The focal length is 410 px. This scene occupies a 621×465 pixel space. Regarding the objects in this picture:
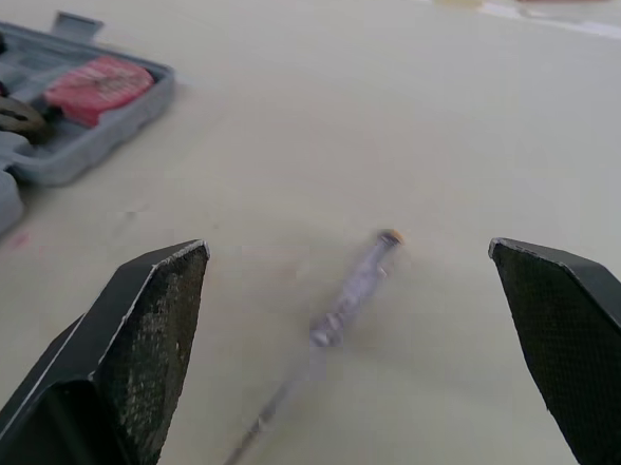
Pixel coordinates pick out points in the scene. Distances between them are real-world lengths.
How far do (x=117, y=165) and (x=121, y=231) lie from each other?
0.180ft

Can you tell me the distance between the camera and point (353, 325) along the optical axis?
0.554 feet

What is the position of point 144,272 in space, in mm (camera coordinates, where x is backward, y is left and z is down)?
(-71, 29, 7)

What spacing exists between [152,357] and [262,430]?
2.84 inches

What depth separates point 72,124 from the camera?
0.243 m

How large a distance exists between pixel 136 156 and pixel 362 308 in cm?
16.1

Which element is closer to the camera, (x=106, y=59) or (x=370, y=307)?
(x=370, y=307)

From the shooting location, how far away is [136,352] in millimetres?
64

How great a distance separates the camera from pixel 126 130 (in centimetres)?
24.4

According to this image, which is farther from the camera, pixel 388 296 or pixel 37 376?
pixel 388 296

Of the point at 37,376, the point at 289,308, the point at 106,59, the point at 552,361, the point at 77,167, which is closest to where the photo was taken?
the point at 37,376

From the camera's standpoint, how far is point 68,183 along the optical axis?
0.222 metres

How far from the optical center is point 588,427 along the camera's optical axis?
0.218 feet

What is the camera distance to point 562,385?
0.240 feet

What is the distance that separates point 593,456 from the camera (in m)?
0.066

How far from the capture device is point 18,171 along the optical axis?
207 mm

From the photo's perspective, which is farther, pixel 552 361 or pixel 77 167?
pixel 77 167

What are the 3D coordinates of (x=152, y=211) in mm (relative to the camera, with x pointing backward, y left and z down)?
(-213, 82, -11)

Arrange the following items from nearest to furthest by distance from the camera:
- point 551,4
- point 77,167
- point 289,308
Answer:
1. point 289,308
2. point 77,167
3. point 551,4

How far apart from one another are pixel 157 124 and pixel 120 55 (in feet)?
0.221

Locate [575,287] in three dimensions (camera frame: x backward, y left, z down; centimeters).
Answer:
(-7.0, -4.5, 0.9)

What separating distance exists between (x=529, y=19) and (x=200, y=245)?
1.720 feet

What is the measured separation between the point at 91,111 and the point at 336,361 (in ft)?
0.668
